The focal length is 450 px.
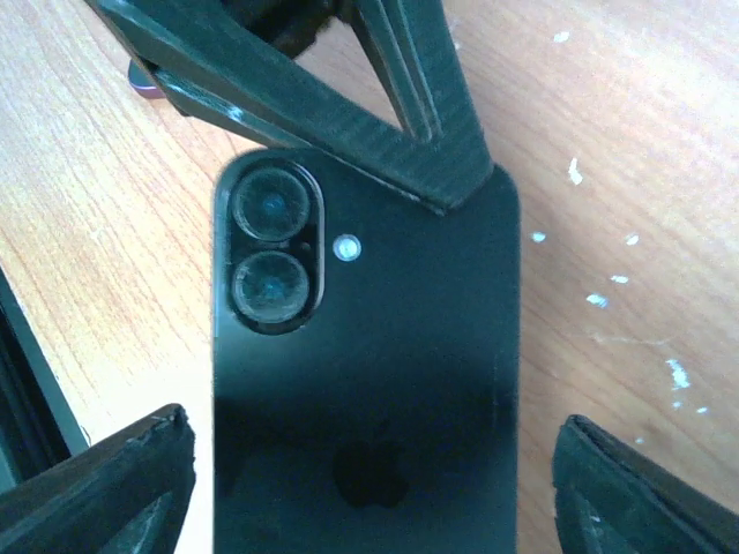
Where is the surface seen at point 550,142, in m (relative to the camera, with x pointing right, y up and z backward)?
(0.072, 0.053, -0.180)

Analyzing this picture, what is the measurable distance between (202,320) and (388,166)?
11.1 cm

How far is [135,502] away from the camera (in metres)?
0.077

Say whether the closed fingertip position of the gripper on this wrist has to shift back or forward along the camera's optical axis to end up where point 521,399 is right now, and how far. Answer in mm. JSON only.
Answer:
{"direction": "forward", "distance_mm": 53}

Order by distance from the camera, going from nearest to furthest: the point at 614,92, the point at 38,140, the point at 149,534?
1. the point at 149,534
2. the point at 614,92
3. the point at 38,140

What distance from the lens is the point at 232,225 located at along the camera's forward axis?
93 mm

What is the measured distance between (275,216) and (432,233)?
34 mm

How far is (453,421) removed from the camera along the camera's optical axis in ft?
0.319

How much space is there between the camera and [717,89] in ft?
0.584

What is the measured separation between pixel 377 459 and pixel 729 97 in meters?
0.196

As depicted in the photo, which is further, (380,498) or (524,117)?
(524,117)

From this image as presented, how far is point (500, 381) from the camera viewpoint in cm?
10.0

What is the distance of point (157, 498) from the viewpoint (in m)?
0.082

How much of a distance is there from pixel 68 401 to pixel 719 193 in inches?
9.98

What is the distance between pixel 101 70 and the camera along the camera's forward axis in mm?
227

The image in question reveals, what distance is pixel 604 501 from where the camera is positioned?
76 millimetres

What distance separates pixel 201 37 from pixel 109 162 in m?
0.154

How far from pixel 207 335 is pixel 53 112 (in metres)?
0.150

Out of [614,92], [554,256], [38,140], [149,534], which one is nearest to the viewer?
[149,534]

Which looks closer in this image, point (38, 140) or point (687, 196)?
point (687, 196)

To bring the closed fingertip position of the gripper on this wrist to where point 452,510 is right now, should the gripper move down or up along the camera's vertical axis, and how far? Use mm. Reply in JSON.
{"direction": "down", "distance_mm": 18}

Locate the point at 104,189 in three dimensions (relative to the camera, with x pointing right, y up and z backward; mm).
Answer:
(-118, 38, -201)

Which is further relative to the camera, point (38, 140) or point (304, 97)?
point (38, 140)

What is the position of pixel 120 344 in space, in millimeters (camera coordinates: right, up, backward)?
(-96, -27, -174)

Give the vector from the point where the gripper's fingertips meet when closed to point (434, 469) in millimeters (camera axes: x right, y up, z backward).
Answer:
(12, -9, 0)

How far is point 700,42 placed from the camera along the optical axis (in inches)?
7.35

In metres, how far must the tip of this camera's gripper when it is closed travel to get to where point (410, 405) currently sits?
0.009
